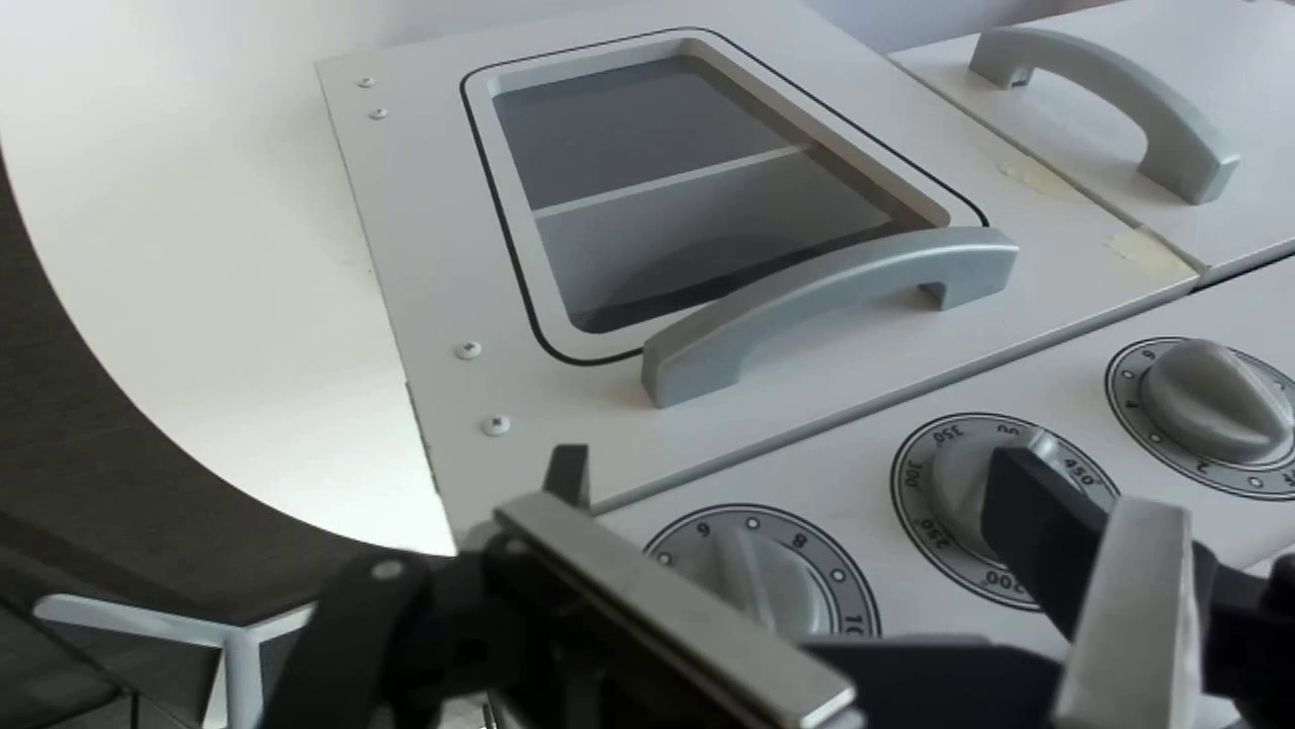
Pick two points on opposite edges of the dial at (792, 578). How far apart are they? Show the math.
True size ≈ 5.2 cm
Endpoints: (688, 514), (879, 631)
Size in pixels = √((879 − 688)² + (631 − 514)²) = 224 px
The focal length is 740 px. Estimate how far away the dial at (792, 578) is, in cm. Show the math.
Distance from the camera = focal length × true size / size in pixels = 740 × 5.2 / 224 = 17.2 cm
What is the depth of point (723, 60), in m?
0.368
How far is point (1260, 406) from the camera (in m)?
0.197
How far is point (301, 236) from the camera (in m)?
0.488
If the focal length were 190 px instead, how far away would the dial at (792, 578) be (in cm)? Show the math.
Distance from the camera = focal length × true size / size in pixels = 190 × 5.2 / 224 = 4.4 cm
